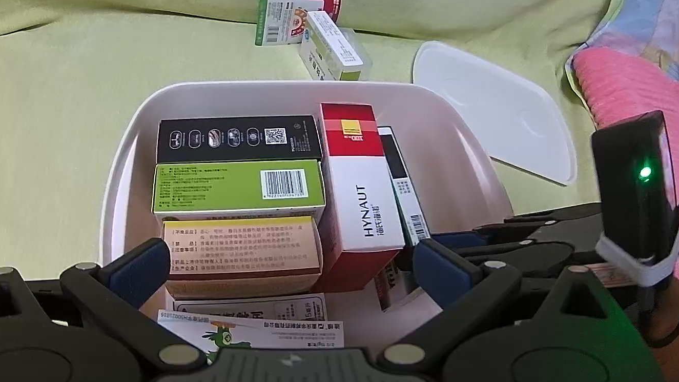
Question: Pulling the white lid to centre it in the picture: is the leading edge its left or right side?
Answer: left

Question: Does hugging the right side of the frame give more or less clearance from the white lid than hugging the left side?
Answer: less

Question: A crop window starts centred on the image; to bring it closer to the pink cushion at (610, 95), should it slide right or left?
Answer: right

